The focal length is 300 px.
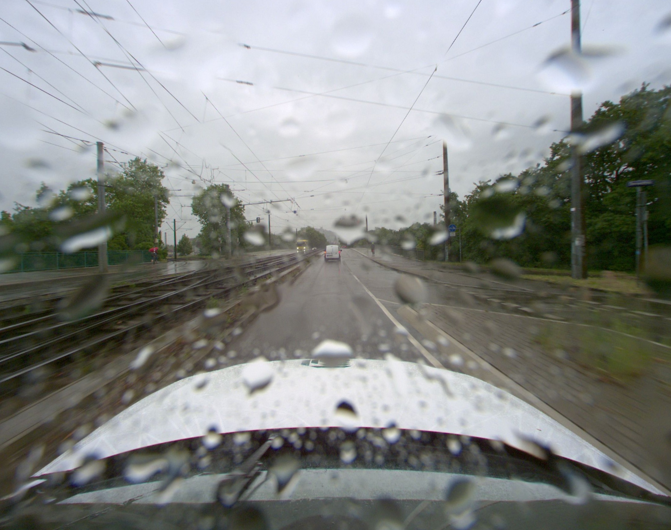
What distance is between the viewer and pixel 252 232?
6182 cm

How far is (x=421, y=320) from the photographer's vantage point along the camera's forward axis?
600cm

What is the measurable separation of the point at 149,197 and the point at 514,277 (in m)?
40.2

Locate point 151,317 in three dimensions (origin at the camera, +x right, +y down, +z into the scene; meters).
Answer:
(-4.16, 1.17, 6.59)

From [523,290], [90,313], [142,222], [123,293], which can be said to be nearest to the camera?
[90,313]

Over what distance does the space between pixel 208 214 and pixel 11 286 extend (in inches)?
1767

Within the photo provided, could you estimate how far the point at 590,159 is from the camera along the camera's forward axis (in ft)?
65.1

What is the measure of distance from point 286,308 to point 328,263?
23584 millimetres

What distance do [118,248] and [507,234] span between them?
115 feet

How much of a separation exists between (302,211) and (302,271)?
19.3m

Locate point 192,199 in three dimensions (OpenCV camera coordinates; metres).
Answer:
(-27.79, -12.58, 55.56)

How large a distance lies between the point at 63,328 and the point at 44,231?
22.3 m

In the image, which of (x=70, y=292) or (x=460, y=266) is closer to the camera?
(x=70, y=292)

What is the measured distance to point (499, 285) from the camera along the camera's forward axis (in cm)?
1164

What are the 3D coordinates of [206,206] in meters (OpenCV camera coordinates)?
(-23.82, -10.80, 53.20)

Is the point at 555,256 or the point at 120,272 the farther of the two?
the point at 555,256

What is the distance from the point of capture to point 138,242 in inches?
1290

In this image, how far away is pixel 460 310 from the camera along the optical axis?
651 centimetres

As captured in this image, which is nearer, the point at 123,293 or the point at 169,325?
the point at 169,325

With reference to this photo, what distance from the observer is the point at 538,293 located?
422 cm

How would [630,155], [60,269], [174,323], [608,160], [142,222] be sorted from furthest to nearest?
[142,222]
[60,269]
[608,160]
[630,155]
[174,323]

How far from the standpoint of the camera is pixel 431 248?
27438 millimetres

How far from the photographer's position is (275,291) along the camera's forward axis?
32.3 ft
